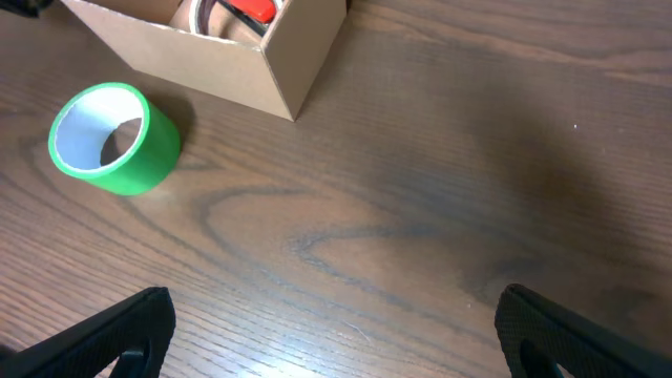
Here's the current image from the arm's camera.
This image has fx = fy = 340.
1. What's the z-distance of the box located at column 259, row 75 from the camera?
about 25.6 centimeters
2. How broad is the green roll located at column 110, row 104?
about 9.9 centimeters
3. I'd like the distance from the camera to the green roll located at column 110, row 104.
about 30.8 centimeters
